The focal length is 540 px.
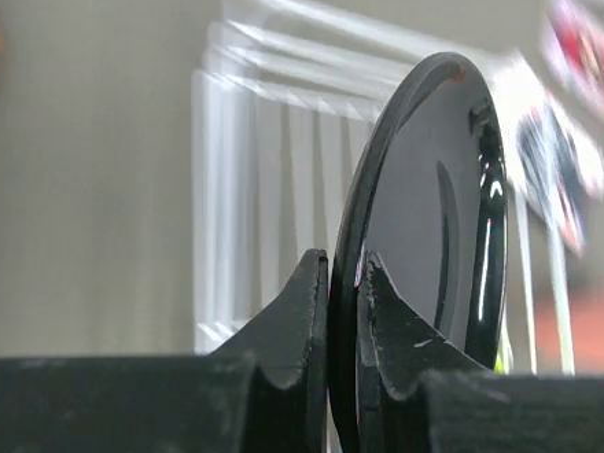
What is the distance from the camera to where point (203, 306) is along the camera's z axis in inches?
16.02

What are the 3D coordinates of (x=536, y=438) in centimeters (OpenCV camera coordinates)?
(1.4, 1.2, 3.1)

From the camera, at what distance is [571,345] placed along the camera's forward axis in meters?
0.55

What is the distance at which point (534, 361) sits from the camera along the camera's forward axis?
23.15 inches

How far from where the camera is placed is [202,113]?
426 millimetres

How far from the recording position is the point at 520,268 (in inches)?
23.53

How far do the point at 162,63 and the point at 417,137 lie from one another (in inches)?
11.62

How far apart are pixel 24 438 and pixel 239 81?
1.426 ft

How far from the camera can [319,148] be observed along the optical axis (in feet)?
1.57

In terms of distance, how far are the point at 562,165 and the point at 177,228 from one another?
47.0 cm

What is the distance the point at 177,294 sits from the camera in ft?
1.31

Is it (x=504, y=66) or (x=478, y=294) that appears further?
(x=504, y=66)

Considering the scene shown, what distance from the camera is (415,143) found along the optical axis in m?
0.18

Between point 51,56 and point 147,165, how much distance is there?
0.10 meters

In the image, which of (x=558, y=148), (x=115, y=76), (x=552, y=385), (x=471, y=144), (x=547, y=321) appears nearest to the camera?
(x=552, y=385)

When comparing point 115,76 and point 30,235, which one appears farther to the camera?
point 115,76

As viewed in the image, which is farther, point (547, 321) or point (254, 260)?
point (547, 321)

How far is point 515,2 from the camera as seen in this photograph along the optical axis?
2.192 ft

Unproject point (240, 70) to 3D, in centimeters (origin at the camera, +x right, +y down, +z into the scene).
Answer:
(-5.1, -13.1, 44.8)

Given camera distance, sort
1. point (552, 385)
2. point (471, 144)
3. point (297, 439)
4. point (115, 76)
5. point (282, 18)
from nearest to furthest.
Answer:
point (552, 385) → point (297, 439) → point (471, 144) → point (115, 76) → point (282, 18)

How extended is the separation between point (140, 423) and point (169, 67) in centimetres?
41.8

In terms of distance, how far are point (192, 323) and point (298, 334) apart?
12.84 inches

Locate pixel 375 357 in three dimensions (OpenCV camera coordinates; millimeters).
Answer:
(11, 19, 78)
